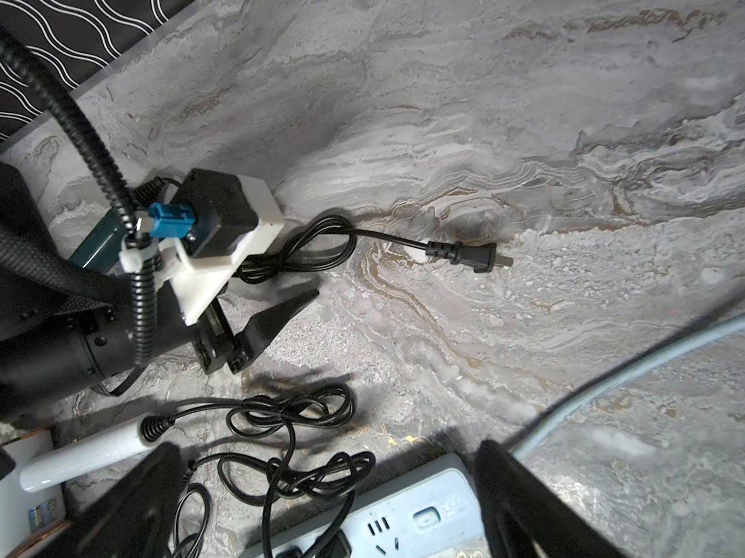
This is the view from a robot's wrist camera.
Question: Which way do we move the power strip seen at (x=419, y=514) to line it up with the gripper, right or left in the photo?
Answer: left

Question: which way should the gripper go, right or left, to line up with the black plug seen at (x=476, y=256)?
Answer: right

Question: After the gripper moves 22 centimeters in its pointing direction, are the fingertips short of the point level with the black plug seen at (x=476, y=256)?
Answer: no

